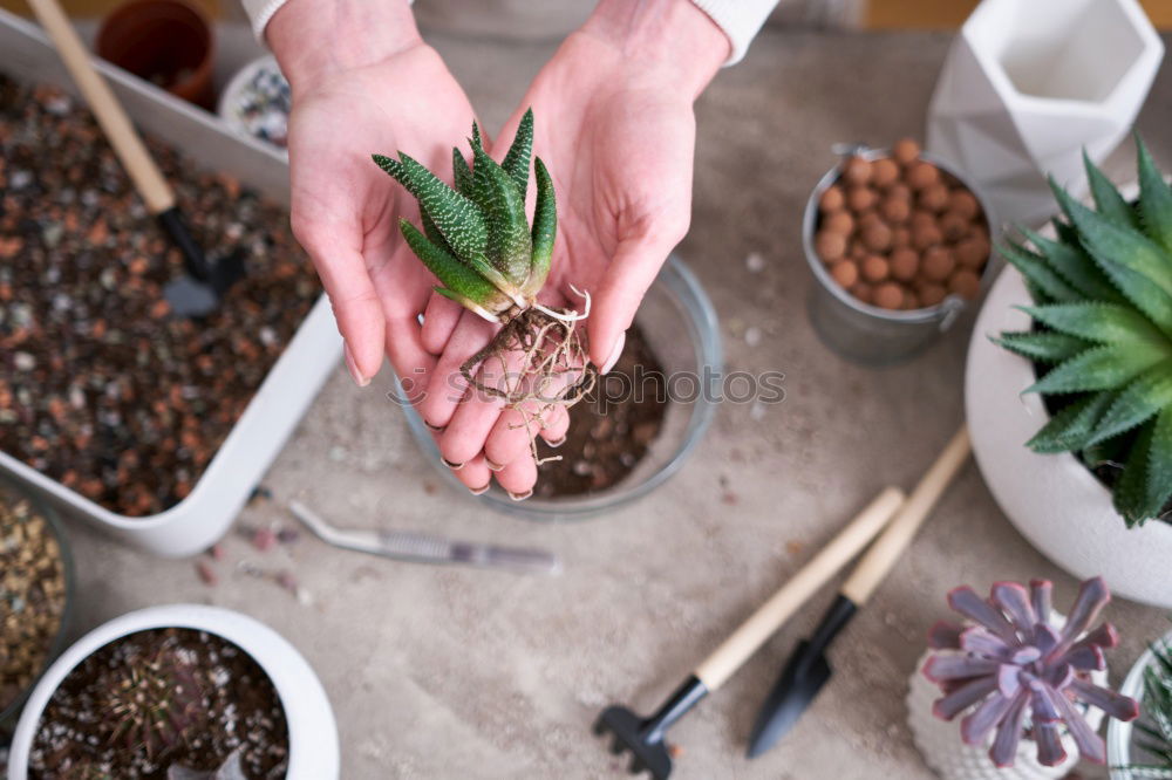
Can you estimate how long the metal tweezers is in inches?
Judging from the image, the metal tweezers is about 5.4 inches long.

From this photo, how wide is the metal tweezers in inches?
A grasp on the metal tweezers requires a jaw opening of about 0.5 inches.

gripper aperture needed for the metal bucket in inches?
The metal bucket measures 3.4 inches across.

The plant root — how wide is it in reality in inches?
Width-wise, the plant root comes in at 2.0 inches.

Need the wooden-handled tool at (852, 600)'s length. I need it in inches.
At full length, the wooden-handled tool at (852, 600) measures close to 7.5 inches.

